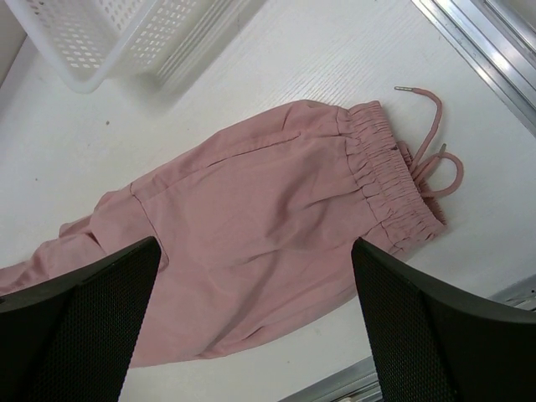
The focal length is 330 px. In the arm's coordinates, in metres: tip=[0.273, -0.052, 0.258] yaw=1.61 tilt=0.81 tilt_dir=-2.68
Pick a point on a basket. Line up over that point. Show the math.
Basket: pixel (94, 41)
Where the gripper would land: (342, 192)
Gap right in the picture: about -0.336 m
Gap up in the picture: about 0.184 m
Picture right, in the arm's axes = (cos(yaw), sin(yaw)) = (cos(1.61), sin(1.61)) = (-0.039, 0.999)
Picture up, in the arm's axes = (-sin(yaw), cos(yaw)) = (-0.999, -0.039)
Move = gap right * picture right + gap up * picture up = -0.336 * (-0.039, 0.999) + 0.184 * (-0.999, -0.039) = (-0.171, -0.343) m
New position = tip + move = (0.273, -0.052) + (-0.171, -0.343) = (0.102, -0.395) m
Distance to move = sqrt((-0.171)^2 + (-0.343)^2) = 0.383 m
Lined up to begin with (within 0.02 m)? 0.383 >= 0.02, so no
